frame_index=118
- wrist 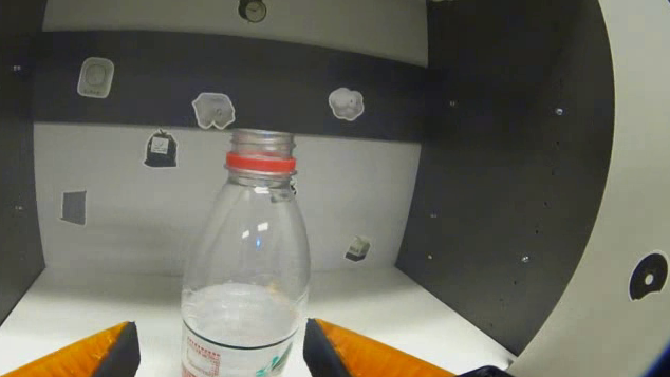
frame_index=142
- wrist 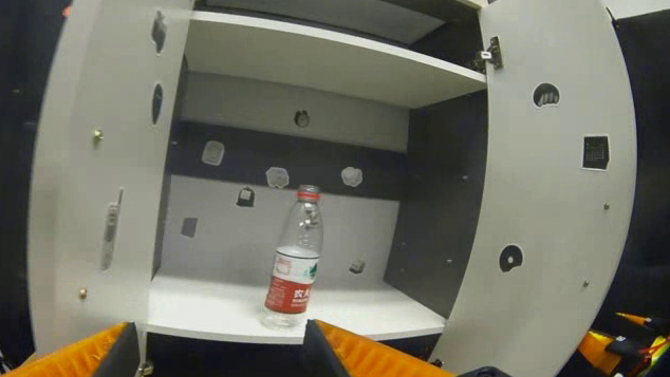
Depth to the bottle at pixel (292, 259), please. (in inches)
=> approx. 16.6 inches
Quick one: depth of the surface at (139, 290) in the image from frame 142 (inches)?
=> approx. 11.0 inches
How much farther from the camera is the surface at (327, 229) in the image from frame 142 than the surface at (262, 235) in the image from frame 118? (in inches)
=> 22.9 inches
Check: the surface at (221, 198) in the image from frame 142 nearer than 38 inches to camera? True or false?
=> true
